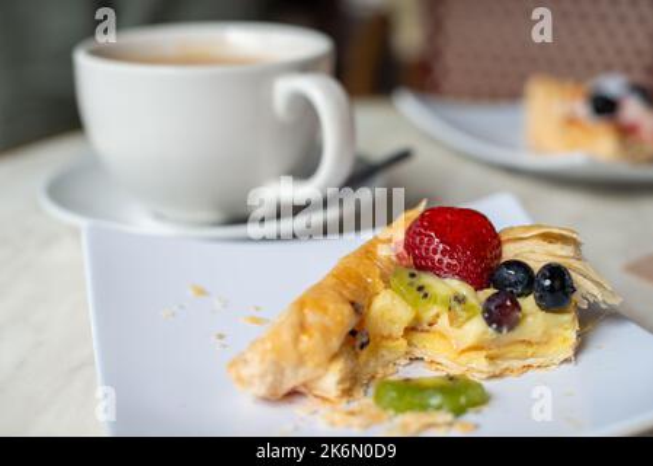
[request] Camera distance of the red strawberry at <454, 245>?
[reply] 40.8 centimeters
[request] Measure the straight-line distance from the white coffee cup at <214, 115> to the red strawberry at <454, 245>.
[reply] 13.9 centimeters
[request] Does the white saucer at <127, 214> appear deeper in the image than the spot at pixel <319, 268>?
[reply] yes
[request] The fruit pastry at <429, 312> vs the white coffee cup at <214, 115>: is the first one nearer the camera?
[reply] yes
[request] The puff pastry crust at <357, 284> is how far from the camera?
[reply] 40.6 centimeters
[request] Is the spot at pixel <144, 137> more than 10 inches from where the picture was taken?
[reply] yes
